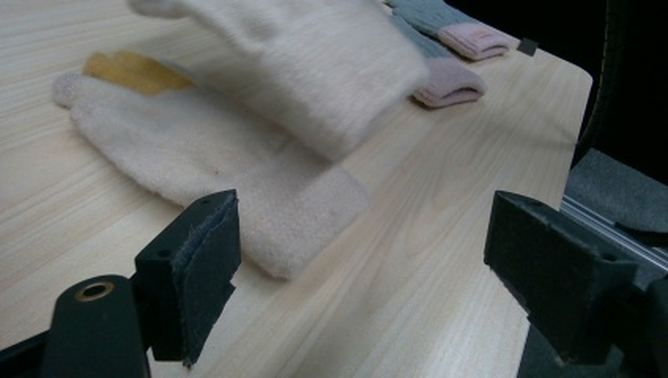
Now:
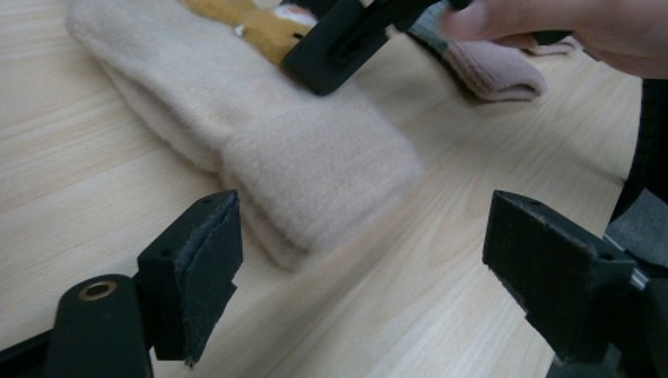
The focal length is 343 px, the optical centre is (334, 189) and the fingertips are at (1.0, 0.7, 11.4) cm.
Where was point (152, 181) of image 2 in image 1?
[149, 228]
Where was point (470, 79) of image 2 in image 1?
[417, 92]
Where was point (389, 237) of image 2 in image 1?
[368, 238]
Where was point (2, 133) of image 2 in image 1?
[12, 211]
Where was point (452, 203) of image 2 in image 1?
[420, 201]
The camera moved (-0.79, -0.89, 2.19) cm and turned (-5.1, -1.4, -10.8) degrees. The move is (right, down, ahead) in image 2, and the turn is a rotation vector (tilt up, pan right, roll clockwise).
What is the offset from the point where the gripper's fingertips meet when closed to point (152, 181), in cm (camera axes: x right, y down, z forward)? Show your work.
Match in image 1: (149, 228)
Lens distortion: small
Without the rotation = (149, 228) rotated by (5.1, 1.4, 10.8) degrees = (159, 163)
Parallax in y = 163 - 181 = -18 px
Pixels from centre = 163 - 189 = -26 px
Depth = (focal length * move down - pixels from centre * move ahead) / parallax = (343 * (-0.89) - (-26) * 2.19) / (-18) = (-305.27 - (-56.94)) / (-18) = -248.33 / (-18) = 13.8 cm
Right of the camera = (x - centre x) * depth / focal length = (152 - 334) * 13.8 / 343 = -7.3 cm
Down from the camera = (y - centre y) * depth / focal length = (181 - 189) * 13.8 / 343 = -0.3 cm
From the fingertips = (right, down, depth) - fingertips = (-7.3, -0.3, 13.8) - (1.0, 0.7, 11.4) = (-8.3, -1.0, 2.4) cm
Between the fingers? no
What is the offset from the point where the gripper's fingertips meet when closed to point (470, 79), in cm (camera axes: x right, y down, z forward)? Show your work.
Match in image 1: (417, 92)
Lens distortion: small
Without the rotation = (417, 92) rotated by (5.1, 1.4, 10.8) degrees = (449, 76)
Parallax in x = 449 - 470 = -21 px
Pixels from centre = 449 - 334 = 115 px
Depth = (focal length * move right - pixels from centre * move ahead) / parallax = (343 * (-0.79) - 115 * 2.19) / (-21) = (-270.97 - 251.85) / (-21) = -522.82 / (-21) = 24.9 cm
Right of the camera = (x - centre x) * depth / focal length = (470 - 334) * 24.9 / 343 = 9.9 cm
Down from the camera = (y - centre y) * depth / focal length = (79 - 189) * 24.9 / 343 = -8.0 cm
From the fingertips = (right, down, depth) - fingertips = (9.9, -8.0, 24.9) - (1.0, 0.7, 11.4) = (8.9, -8.7, 13.5) cm
Between the fingers? no
